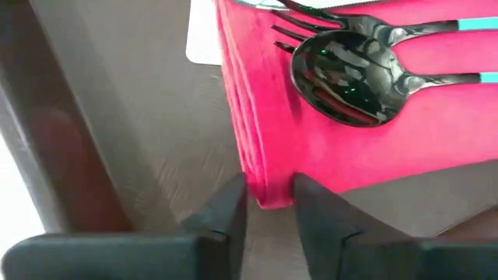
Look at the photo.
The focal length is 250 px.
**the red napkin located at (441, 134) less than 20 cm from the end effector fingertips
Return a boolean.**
True

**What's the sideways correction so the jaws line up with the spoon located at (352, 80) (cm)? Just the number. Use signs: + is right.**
3.2

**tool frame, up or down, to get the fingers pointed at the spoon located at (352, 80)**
up

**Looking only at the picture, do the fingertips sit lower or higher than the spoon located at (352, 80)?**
Lower

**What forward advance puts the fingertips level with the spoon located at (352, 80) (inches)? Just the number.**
0.4

